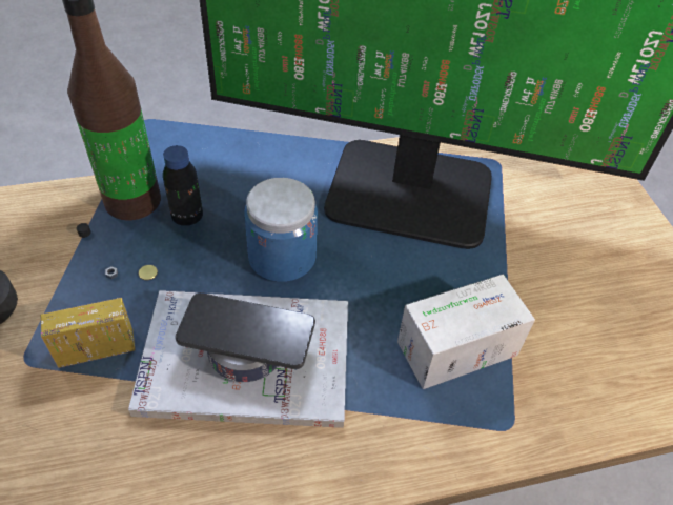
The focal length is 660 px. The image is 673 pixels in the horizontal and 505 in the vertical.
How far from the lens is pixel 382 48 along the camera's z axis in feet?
2.52

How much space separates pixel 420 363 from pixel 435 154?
30.0cm

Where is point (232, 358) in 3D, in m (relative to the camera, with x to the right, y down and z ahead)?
(-0.109, 0.111, 0.693)

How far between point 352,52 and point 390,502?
1.647 ft

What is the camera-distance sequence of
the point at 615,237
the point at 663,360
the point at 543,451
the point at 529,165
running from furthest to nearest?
the point at 529,165 → the point at 615,237 → the point at 663,360 → the point at 543,451

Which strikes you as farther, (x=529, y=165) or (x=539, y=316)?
(x=529, y=165)

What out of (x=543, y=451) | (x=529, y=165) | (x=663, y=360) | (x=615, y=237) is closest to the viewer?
(x=543, y=451)

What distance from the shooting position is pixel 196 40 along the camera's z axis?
94.78 inches

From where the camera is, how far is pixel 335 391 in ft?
2.34

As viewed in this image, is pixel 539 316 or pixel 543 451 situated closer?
pixel 543 451

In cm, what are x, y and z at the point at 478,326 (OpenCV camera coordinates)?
(15.2, 7.9, 70.2)

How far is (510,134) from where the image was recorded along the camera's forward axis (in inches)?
32.04

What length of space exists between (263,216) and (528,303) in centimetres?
34.6

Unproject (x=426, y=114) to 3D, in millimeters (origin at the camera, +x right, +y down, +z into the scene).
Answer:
(112, -172, 821)

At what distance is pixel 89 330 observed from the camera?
70.0 centimetres

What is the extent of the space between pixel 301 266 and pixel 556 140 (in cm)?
34.8

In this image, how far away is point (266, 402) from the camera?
0.70m

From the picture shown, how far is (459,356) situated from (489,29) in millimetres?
356

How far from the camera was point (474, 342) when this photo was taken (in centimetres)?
69.5

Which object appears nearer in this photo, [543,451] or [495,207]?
[543,451]

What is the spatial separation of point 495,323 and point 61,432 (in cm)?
47.1

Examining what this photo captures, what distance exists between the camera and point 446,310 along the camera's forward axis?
2.342ft

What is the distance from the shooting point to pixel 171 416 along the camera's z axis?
2.284ft
